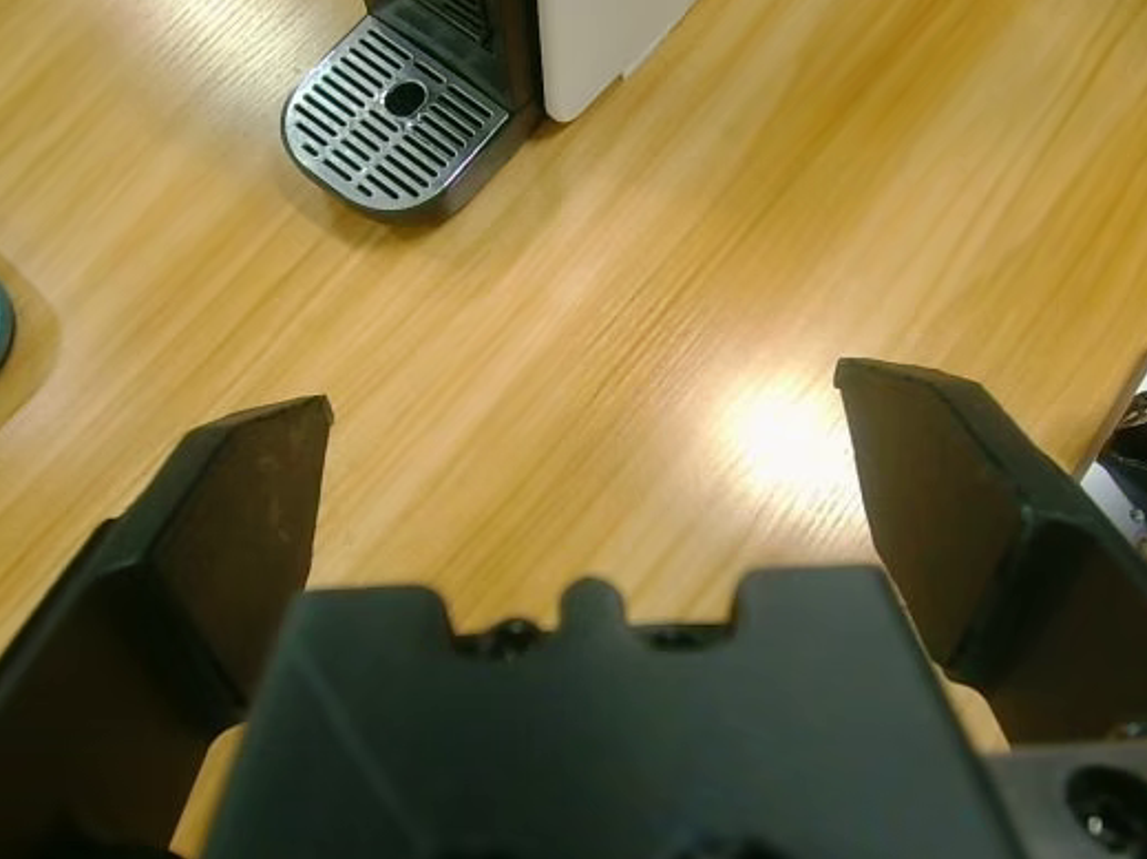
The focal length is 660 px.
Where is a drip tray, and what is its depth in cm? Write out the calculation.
Pixel: (387, 126)
Endpoints: (344, 197), (438, 63)
Size in the image = √((438 - 344)² + (197 - 63)²) = 164 px
Real size ≈ 7.4 cm
Depth = focal length × real size / size in the image = 660 × 7.4 / 164 = 29.8 cm
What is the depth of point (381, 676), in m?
0.05
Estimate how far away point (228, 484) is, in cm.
8.8
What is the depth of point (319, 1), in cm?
32.4
